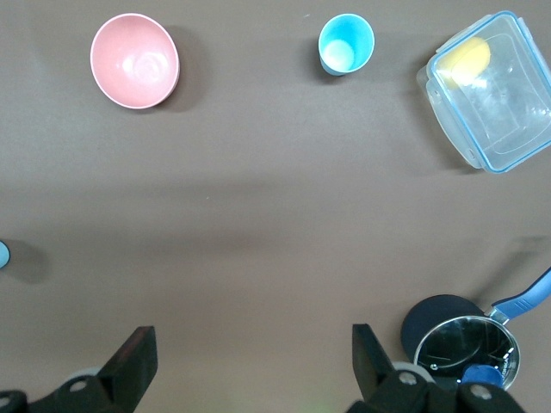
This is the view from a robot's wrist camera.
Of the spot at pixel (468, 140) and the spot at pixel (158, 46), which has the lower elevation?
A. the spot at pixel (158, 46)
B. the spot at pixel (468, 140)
A
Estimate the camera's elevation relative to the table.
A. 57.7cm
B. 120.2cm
A
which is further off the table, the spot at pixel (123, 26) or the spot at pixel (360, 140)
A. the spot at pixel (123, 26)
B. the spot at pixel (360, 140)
A
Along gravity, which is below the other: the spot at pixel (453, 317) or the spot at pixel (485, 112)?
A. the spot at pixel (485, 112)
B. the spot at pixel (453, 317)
A
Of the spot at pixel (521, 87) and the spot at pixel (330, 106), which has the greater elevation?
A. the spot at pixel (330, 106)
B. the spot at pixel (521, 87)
B
